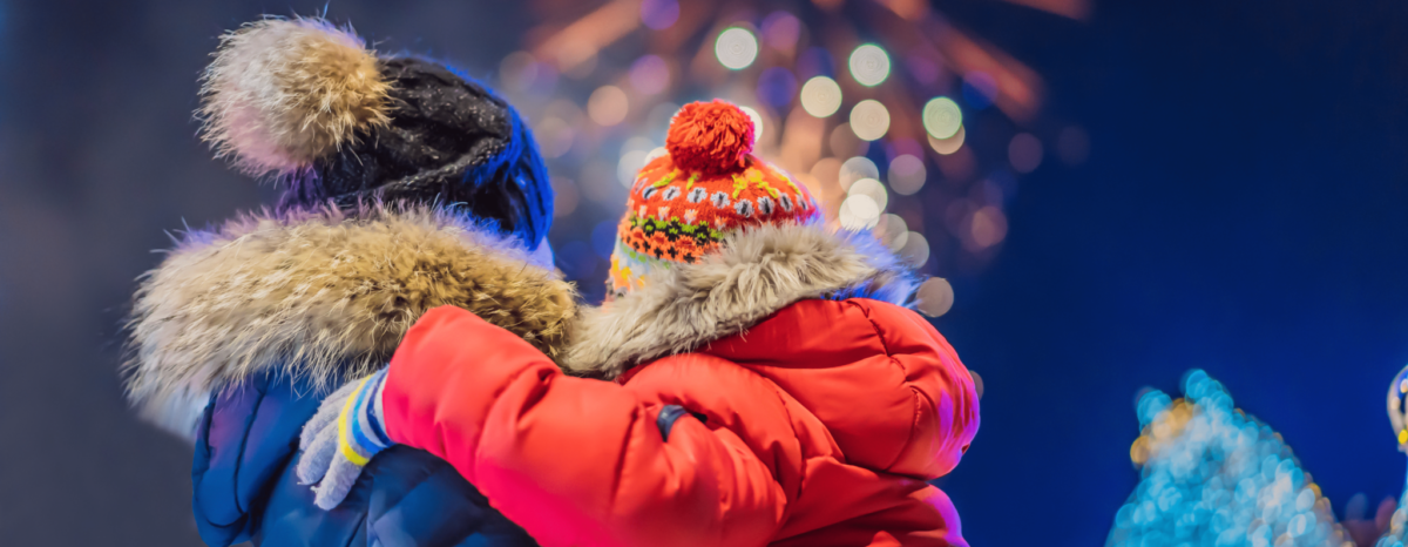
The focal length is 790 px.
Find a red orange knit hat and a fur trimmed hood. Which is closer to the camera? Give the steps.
Red orange knit hat: pixel (702, 194), depth ≈ 63.9 cm
Fur trimmed hood: pixel (319, 299), depth ≈ 51.9 cm
Depths: 51.9 < 63.9
Closer: fur trimmed hood
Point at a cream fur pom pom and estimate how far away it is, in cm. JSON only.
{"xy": [289, 93], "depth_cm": 60.1}
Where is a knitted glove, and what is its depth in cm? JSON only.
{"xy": [343, 439], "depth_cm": 50.5}
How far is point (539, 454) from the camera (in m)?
0.433
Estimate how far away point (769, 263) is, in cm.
56.7
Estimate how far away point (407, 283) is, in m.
0.536
